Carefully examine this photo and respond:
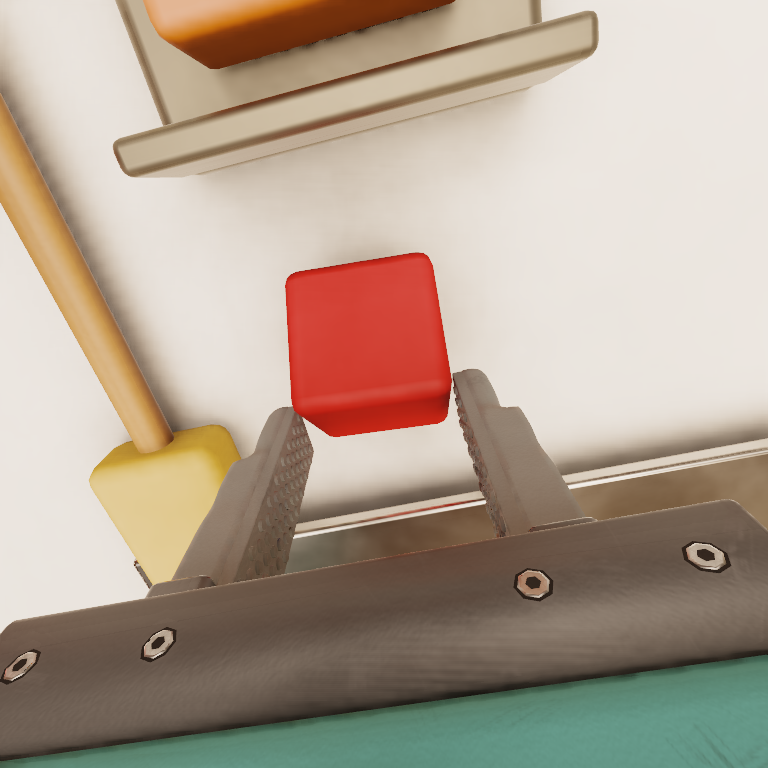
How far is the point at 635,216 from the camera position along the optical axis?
174 millimetres

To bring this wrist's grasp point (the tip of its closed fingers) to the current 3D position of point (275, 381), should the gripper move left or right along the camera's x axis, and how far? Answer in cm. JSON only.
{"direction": "left", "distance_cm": 4.9}

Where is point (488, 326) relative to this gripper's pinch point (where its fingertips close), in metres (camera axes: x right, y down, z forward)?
(0.047, -0.036, 0.041)

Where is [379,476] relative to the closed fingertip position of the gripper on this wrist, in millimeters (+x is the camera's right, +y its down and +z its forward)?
(-1, 38, 75)

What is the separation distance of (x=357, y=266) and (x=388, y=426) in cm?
5.9

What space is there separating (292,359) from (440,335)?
46mm

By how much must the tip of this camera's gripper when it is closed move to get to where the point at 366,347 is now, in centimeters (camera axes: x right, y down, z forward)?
(-0.4, -2.1, -1.9)

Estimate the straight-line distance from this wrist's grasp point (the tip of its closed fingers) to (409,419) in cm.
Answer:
1.1

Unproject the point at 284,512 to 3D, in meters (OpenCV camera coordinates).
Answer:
(-0.026, 0.034, 0.116)

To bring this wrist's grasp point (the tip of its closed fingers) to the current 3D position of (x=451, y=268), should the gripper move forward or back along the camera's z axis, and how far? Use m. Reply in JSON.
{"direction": "forward", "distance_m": 0.030}

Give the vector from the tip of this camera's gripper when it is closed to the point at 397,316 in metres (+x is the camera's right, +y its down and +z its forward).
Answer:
(0.005, -0.031, -0.017)

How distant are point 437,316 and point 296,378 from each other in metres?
0.047

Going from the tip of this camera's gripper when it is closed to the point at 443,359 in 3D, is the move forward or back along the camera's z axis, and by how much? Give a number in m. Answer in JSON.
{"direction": "back", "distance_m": 0.021}

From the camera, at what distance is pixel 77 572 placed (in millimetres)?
256

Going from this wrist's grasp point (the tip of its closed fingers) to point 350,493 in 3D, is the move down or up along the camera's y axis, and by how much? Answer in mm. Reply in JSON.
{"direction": "down", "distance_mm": 48}

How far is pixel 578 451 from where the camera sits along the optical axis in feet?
0.728

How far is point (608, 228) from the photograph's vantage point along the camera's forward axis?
0.176 meters

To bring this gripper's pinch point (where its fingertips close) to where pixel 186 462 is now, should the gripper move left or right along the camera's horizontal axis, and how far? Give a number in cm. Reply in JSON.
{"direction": "left", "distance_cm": 8.3}

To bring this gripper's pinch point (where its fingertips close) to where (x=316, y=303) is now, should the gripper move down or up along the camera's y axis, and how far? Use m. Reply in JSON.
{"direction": "up", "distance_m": 0.036}

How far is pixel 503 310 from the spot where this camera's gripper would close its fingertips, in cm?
7.8
